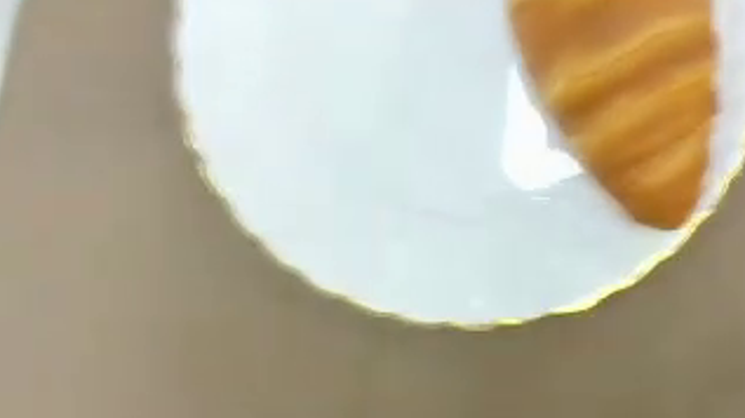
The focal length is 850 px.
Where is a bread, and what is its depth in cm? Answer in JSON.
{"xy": [612, 5], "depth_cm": 26.2}
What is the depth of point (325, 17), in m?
0.316
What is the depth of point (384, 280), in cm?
30.4
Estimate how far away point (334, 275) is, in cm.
30.5
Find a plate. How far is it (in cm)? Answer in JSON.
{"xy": [365, 127], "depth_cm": 31.4}
